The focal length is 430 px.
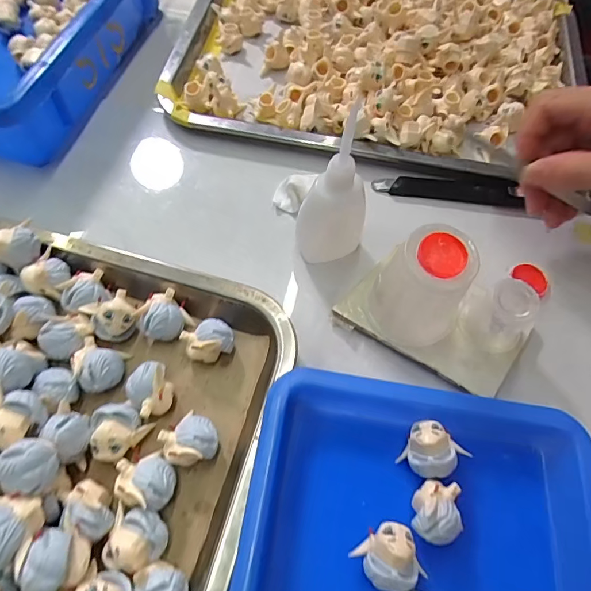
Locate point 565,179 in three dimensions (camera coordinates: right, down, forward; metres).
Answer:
(0.160, -0.069, 0.257)

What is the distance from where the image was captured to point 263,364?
10.10 inches

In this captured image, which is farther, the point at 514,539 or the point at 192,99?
the point at 192,99

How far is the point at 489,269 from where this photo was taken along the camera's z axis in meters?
0.30

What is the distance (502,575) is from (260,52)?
0.42m

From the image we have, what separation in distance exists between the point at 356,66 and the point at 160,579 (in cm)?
37.5

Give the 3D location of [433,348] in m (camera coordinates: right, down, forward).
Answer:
(0.084, 0.032, 0.263)

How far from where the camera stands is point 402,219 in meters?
0.33

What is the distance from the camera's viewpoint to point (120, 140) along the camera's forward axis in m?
0.34

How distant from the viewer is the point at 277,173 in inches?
13.11

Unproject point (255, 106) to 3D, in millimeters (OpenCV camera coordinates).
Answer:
(-32, -152, 348)

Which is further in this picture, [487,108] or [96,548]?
[487,108]

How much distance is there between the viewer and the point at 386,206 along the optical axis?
32.8 cm

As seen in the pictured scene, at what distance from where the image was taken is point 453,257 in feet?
0.74

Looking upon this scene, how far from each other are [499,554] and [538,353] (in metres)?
0.12

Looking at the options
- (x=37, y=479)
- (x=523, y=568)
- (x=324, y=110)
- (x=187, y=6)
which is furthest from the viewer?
(x=187, y=6)

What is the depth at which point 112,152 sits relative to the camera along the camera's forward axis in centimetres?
33.9

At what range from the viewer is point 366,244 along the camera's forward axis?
30.8cm

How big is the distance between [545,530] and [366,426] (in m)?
0.11

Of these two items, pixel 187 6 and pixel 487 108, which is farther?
pixel 187 6

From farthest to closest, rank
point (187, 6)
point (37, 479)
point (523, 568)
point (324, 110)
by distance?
point (187, 6)
point (324, 110)
point (523, 568)
point (37, 479)

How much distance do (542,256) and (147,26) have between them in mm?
396
